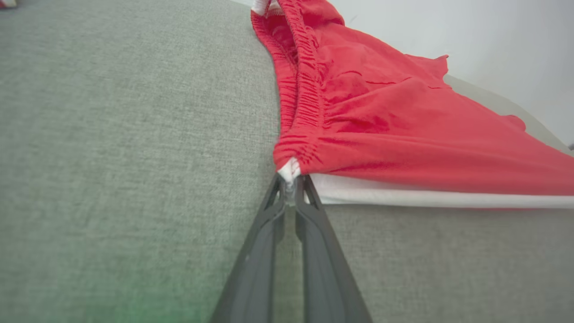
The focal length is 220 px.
What is the direct line distance between the elastic waistband at <305, 89> and the surface at <240, 20>?
A: 13.7 cm
B: 23.8 cm
C: 7.9 cm
D: 41.2 cm
=> A: 13.7 cm
What is the direct line distance between the surface at <353, 240> and the surface at <146, 164>?
A: 6.2 cm
B: 10.9 cm
=> B: 10.9 cm
What is the direct line distance between the surface at <50, 189> and the surface at <421, 274>?
A: 33.6 cm
B: 18.0 cm
C: 9.7 cm
D: 5.2 cm
=> B: 18.0 cm
What is the direct line distance between the surface at <64, 112> and the surface at <238, 153>?
A: 8.8 cm
B: 17.1 cm
=> A: 8.8 cm
The elastic waistband at <305, 89> vs the surface at <50, 189>: is the first one farther from the camera?
A: Yes
B: No
=> A: Yes
What's the depth to the surface at <64, 112>?
A: 21.0 cm
B: 10.3 cm
=> B: 10.3 cm
ok so the surface at <238, 153> and the surface at <240, 20>, which one is further away from the camera in this shot
A: the surface at <238, 153>
B: the surface at <240, 20>
=> B: the surface at <240, 20>
Determine whether the surface at <421, 274> is located at a distance greater than 8 cm from the camera.
A: No
B: Yes
=> B: Yes
